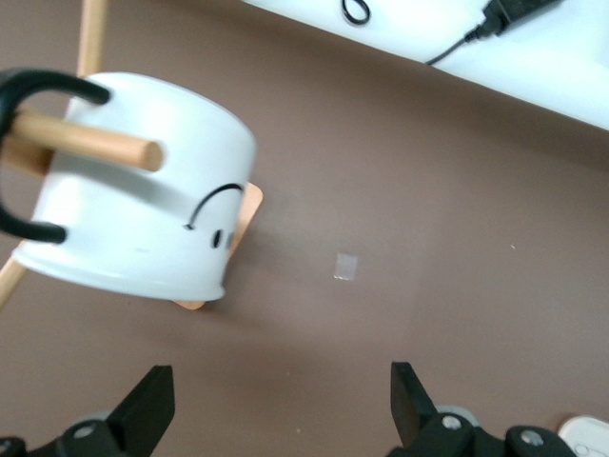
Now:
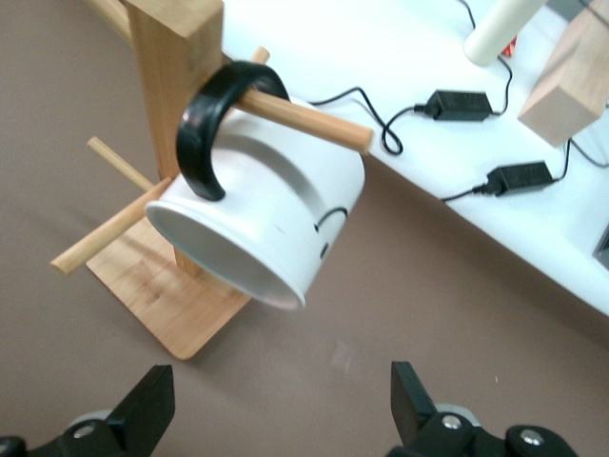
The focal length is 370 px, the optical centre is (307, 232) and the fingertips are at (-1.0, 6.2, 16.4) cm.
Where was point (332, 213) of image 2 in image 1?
[208, 199]
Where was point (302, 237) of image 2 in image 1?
[173, 245]
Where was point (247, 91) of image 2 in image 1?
[17, 116]
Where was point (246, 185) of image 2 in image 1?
[85, 214]
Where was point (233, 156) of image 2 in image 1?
[67, 181]
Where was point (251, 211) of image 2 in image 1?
[99, 243]
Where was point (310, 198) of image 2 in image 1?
[168, 200]
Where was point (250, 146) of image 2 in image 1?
[83, 162]
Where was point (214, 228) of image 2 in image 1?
[65, 274]
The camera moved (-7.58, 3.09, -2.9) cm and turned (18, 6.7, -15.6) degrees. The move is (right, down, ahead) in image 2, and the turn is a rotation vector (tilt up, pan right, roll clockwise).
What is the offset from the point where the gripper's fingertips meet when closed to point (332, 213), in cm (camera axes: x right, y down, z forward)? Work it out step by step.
Match in image 1: (208, 199)
Lens distortion: small
With the camera's turn undone = (208, 199) rotated by (-18, -6.7, 15.6) degrees = (156, 283)
Parallax in x = 156 - 332 = -176 px
Pixels from centre = 156 - 307 = -151 px
Depth = (focal length · move right - pixels from centre · move ahead) / parallax = (370 · (-7.58) - (-151) · (-2.9)) / (-176) = (-2804.6 - 437.9) / (-176) = -3242.5 / (-176) = 18.4 cm
Right of the camera = (x - centre x) · depth / focal length = (332 - 307) · 18.4 / 370 = 1.2 cm
Down from the camera = (y - centre y) · depth / focal length = (213 - 232) · 18.4 / 370 = -0.9 cm
From the fingertips = (right, down, depth) - fingertips = (1.2, -0.9, 18.4) - (-1.0, 6.2, 16.4) = (2.2, -7.1, 2.0) cm
Between the fingers? no
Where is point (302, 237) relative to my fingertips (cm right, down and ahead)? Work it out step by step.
Match in image 1: (173, 245)
Lens distortion: small
With the camera's turn undone = (173, 245) rotated by (-18, -6.7, 15.6) degrees = (99, 321)
Parallax in x = 99 - 302 = -203 px
Pixels from centre = 99 - 307 = -208 px
Depth = (focal length · move right - pixels from centre · move ahead) / parallax = (370 · (-7.58) - (-208) · (-2.9)) / (-203) = (-2804.6 - 603.2) / (-203) = -3407.8 / (-203) = 16.8 cm
Right of the camera = (x - centre x) · depth / focal length = (302 - 307) · 16.8 / 370 = -0.2 cm
Down from the camera = (y - centre y) · depth / focal length = (237 - 232) · 16.8 / 370 = 0.2 cm
From the fingertips = (right, down, depth) - fingertips = (-0.2, 0.2, 16.8) - (-1.0, 6.2, 16.4) = (0.8, -6.0, 0.4) cm
Between the fingers? no
